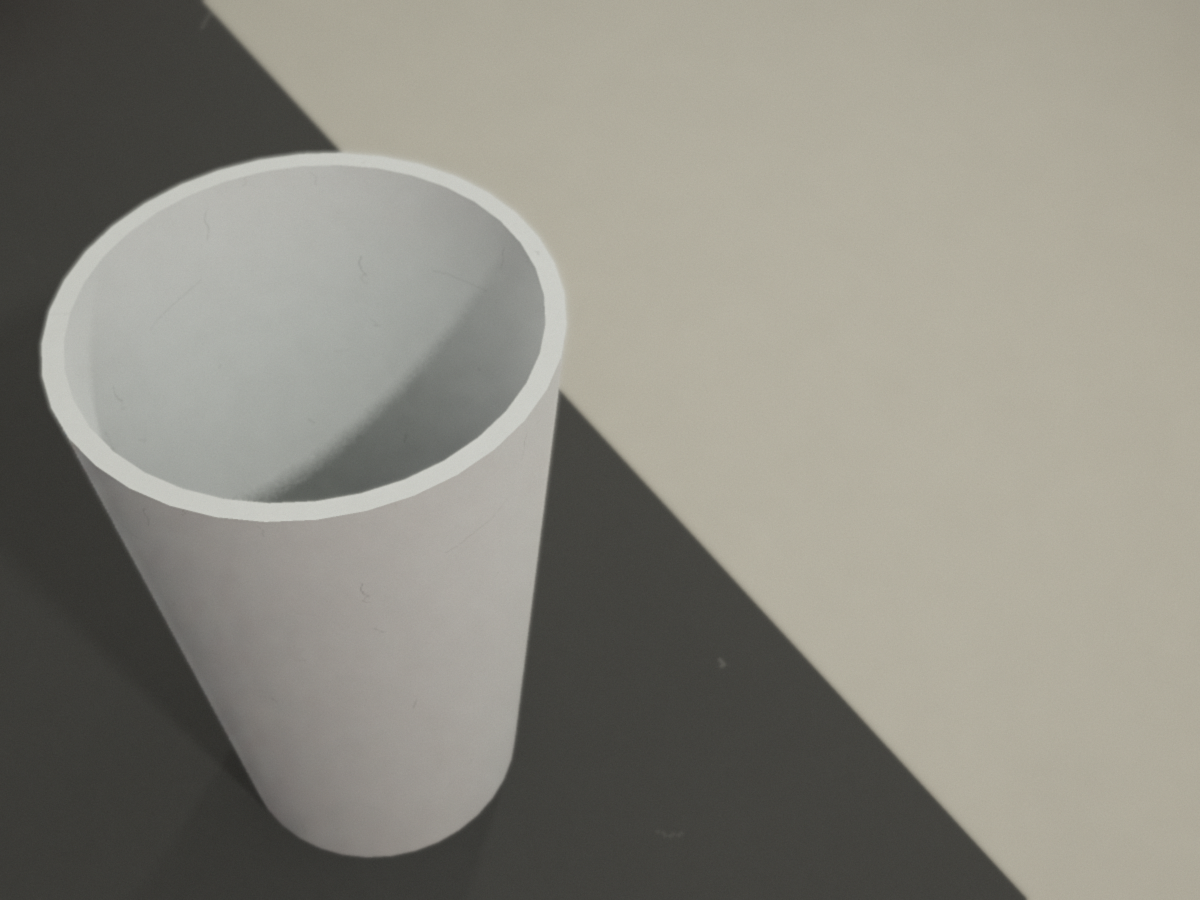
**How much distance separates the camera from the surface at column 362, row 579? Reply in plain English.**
Somewhere near 217 mm.

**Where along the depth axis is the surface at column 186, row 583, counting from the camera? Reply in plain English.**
223 mm, roughly.

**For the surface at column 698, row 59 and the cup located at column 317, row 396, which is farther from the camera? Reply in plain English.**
I think the surface at column 698, row 59.

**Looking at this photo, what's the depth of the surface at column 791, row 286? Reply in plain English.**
The camera is 1349 mm from the surface at column 791, row 286.

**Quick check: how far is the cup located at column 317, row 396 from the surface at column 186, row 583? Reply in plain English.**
Around 64 mm.

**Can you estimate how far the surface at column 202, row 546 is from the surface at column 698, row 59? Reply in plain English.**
1407 mm or so.

